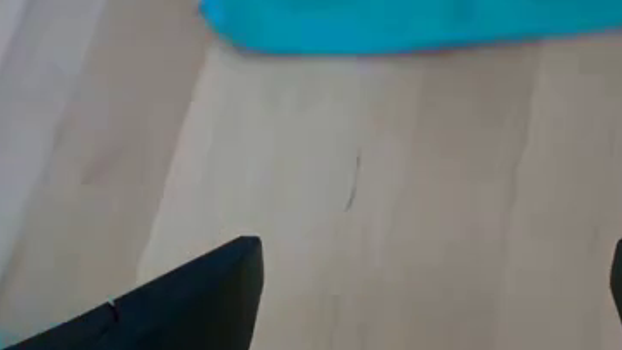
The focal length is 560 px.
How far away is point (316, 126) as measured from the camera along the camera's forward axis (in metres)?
0.24

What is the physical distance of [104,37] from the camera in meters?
0.25

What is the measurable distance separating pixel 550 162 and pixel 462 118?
0.04 metres

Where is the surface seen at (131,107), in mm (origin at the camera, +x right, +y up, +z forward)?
(-74, 28, 246)

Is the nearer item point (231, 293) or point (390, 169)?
point (231, 293)

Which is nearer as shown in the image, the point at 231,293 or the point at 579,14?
the point at 231,293

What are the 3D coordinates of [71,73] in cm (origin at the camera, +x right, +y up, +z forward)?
(-10.0, 4.3, 25.1)

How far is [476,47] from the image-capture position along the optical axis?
24.1 centimetres

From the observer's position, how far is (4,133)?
0.813 feet

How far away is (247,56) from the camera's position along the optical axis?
247mm

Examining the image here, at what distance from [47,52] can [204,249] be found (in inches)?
4.33

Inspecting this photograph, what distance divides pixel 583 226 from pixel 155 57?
19.5 cm

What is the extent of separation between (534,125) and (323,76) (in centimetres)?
9.4

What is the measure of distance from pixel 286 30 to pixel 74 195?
111 millimetres

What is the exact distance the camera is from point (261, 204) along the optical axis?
23.3 cm

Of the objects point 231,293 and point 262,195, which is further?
point 262,195

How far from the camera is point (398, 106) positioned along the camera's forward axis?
0.24 meters

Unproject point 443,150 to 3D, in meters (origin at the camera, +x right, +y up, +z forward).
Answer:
(0.057, 0.010, 0.232)

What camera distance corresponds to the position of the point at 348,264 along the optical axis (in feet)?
0.74

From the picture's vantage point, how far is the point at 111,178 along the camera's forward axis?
0.24 metres
